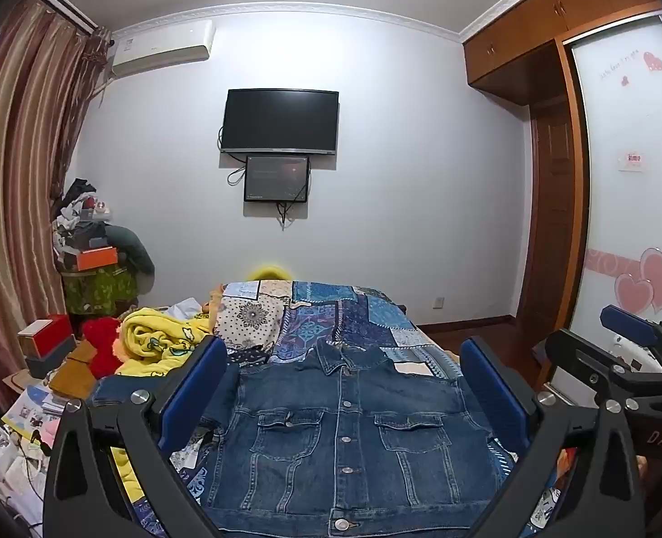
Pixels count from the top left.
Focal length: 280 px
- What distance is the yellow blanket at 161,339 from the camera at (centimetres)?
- 63.0 cm
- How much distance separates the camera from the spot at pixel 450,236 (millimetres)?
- 1952 mm
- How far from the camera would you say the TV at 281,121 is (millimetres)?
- 1540 mm
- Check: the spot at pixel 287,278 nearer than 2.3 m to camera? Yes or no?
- yes
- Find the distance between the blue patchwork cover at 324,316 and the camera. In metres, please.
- 0.938 m
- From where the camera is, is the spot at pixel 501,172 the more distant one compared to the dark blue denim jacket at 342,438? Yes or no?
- yes
